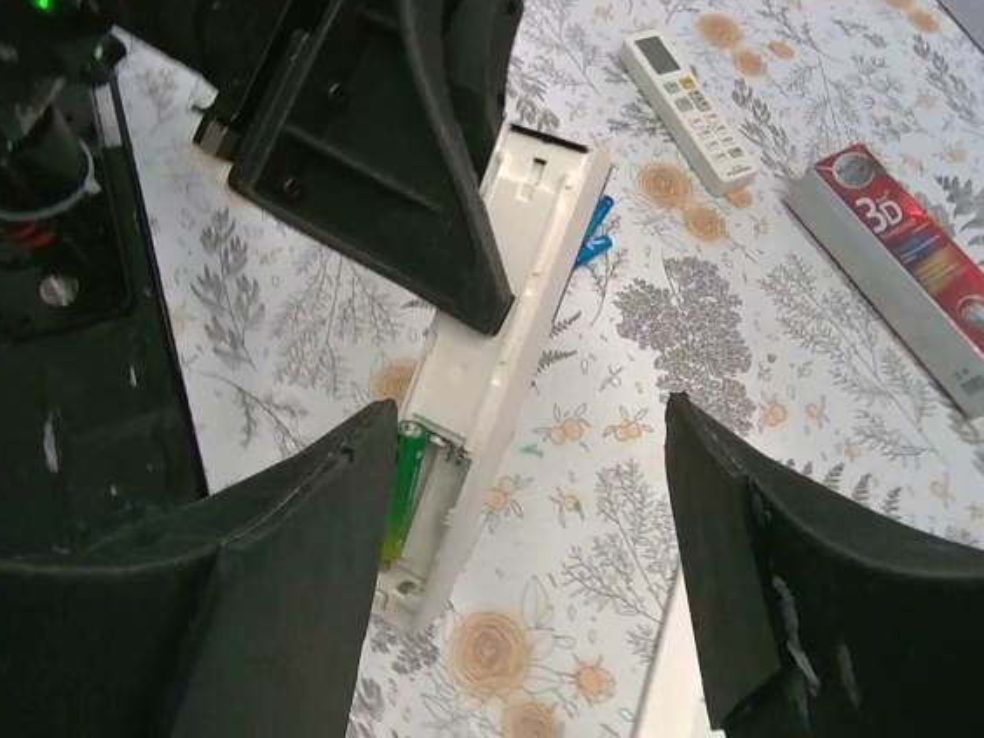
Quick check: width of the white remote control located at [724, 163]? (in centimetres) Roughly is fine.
4cm.

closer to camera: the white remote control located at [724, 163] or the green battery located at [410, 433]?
The green battery.

